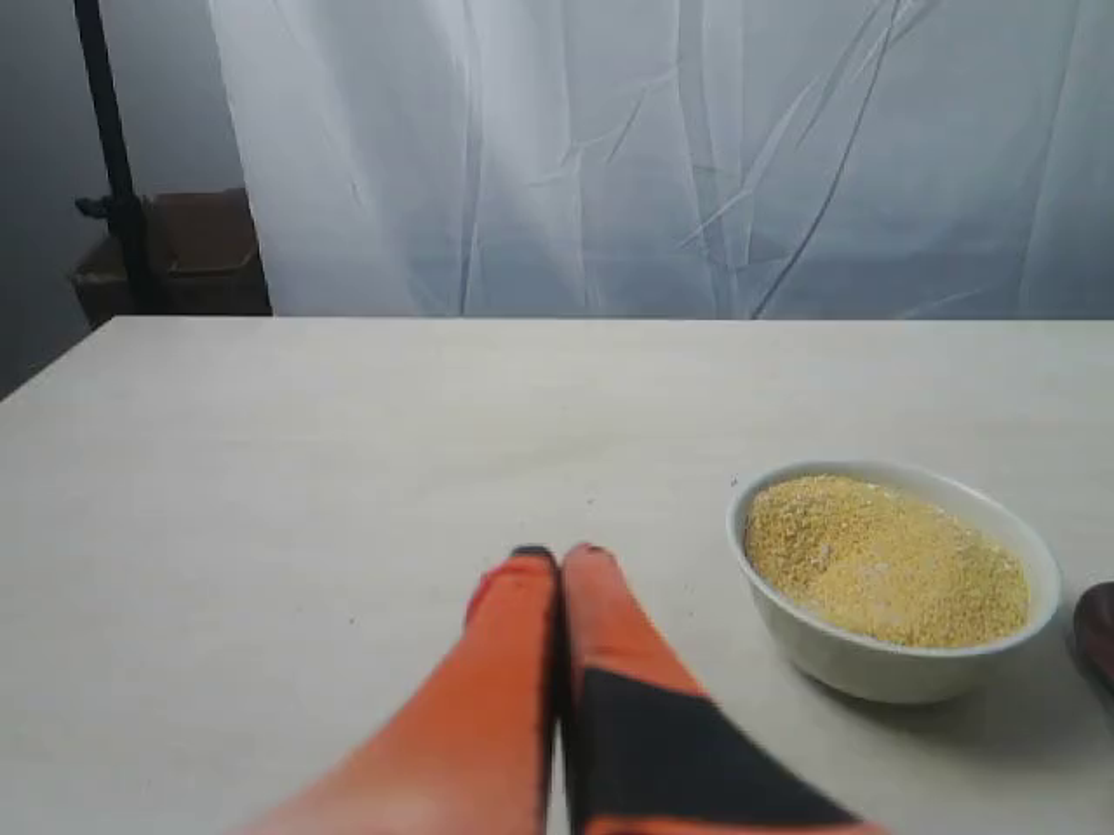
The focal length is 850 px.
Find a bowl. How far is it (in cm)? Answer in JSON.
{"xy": [892, 583], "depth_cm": 34.1}
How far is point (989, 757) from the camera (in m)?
0.320
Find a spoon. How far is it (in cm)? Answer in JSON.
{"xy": [1097, 635], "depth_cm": 35.9}
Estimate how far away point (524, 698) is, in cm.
7.8
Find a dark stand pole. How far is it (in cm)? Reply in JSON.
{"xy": [110, 157], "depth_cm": 76.0}
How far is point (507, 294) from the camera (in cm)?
83.0
